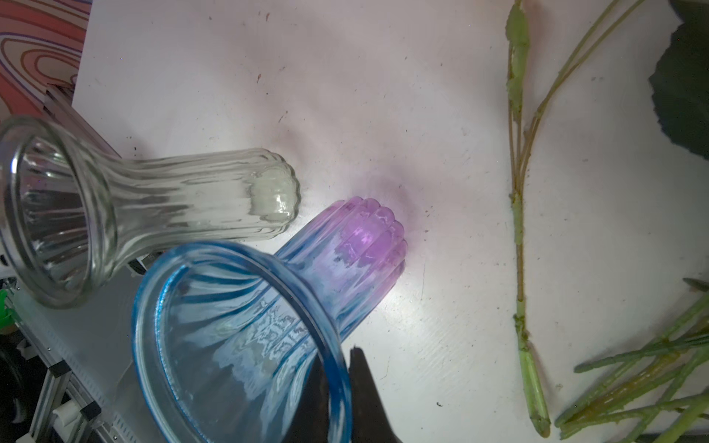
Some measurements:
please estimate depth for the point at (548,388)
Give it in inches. 10.0 in
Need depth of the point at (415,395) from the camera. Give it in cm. 30.3 cm
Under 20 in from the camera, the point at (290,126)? yes
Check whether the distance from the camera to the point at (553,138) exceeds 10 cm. yes
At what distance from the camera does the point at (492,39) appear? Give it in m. 0.228 m
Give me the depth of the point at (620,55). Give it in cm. 20.1 cm
